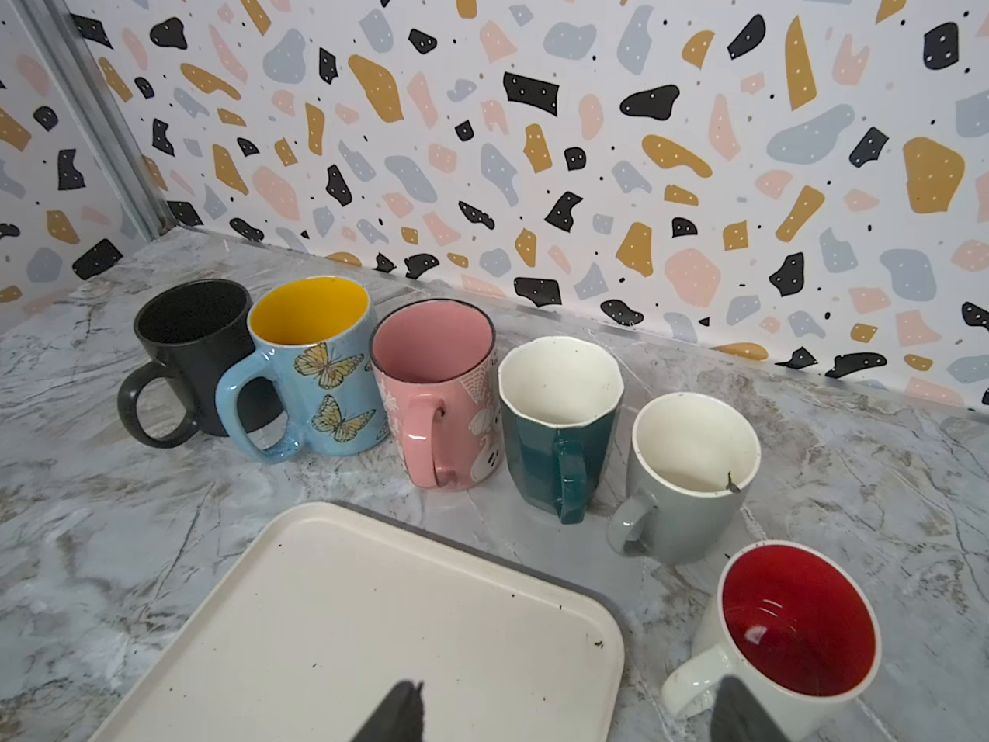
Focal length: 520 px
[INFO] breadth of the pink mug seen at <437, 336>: 7.4 cm.
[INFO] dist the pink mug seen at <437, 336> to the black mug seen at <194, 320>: 22.1 cm.
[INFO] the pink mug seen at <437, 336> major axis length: 13.1 cm.
